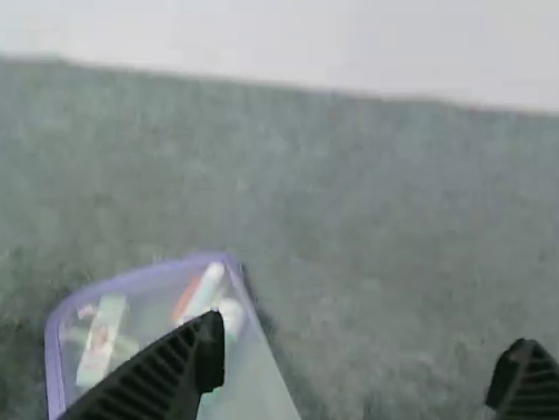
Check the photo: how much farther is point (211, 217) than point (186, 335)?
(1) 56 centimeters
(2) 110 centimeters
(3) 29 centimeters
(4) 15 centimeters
3
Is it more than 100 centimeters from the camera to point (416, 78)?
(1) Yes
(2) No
2
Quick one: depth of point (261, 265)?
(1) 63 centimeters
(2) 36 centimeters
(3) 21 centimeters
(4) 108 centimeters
2
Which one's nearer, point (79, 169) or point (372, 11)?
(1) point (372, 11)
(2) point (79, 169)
2
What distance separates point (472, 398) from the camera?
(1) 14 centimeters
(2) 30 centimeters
2
